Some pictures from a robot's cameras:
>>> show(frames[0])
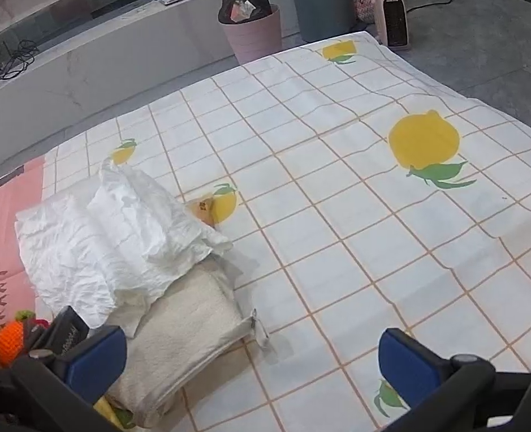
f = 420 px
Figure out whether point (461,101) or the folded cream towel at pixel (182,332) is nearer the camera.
It looks like the folded cream towel at pixel (182,332) is nearer.
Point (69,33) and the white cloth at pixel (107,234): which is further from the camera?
I'd go with point (69,33).
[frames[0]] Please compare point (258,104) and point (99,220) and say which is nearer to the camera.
Going with point (99,220).
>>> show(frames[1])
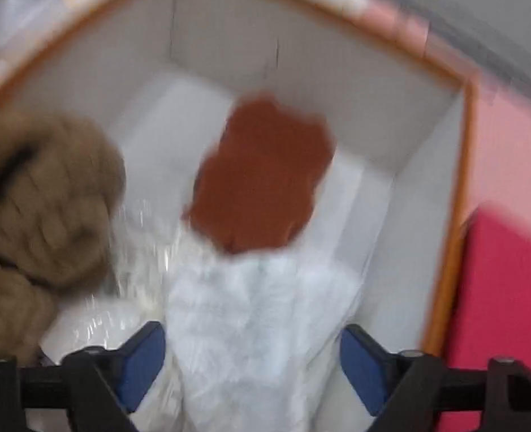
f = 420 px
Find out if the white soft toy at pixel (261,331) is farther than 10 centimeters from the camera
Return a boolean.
true
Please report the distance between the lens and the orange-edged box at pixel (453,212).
18.5 centimeters or so.
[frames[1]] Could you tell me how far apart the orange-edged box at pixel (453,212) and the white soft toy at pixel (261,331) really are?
11.3 centimeters or so.
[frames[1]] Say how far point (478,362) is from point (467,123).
13.6 centimeters
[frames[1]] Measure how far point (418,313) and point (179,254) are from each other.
Somewhere around 13.4 centimeters.
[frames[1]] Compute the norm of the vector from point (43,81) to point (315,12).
roughly 16.7 centimeters
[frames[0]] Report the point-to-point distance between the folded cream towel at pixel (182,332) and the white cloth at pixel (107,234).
Roughly 8.8 centimeters.
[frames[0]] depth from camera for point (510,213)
Roughly 30.5 centimeters.
